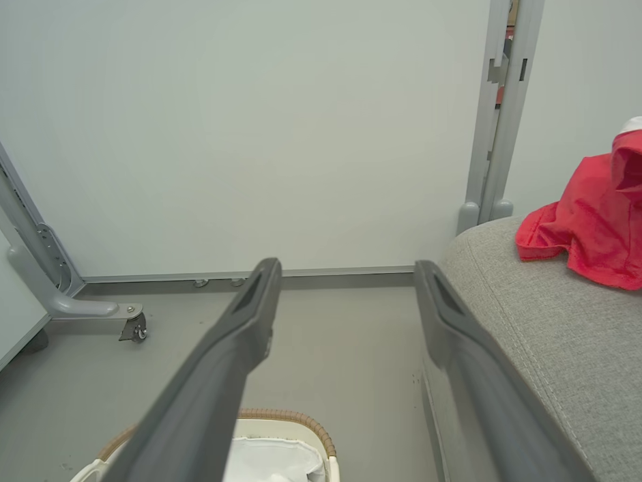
Determine whether the spot at (264, 309) or the spot at (501, 188) is closer to the camera.
A: the spot at (501, 188) B: the spot at (264, 309)
-> B
Calculate the distance from the spot at (336, 431) to the spot at (580, 133).
A: 17 inches B: 27 inches
-> B
which one closer to camera, the spot at (575, 222) or the spot at (580, 133)?
A: the spot at (575, 222) B: the spot at (580, 133)
-> A
